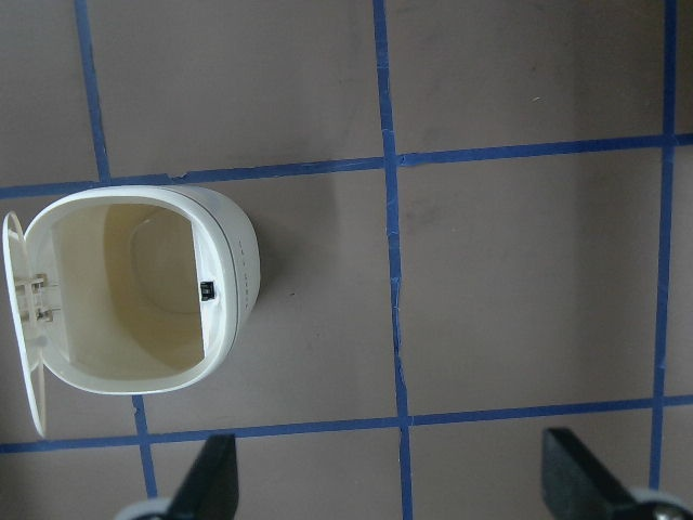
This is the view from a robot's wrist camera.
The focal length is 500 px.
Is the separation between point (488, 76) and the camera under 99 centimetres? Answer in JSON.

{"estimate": true}

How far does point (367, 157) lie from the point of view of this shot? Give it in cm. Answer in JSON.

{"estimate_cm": 43}

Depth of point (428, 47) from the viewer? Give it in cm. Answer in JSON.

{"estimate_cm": 41}

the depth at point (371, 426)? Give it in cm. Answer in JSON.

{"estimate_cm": 47}

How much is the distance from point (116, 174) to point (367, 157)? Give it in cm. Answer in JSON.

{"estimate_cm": 22}

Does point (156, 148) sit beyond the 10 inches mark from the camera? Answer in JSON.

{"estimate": true}

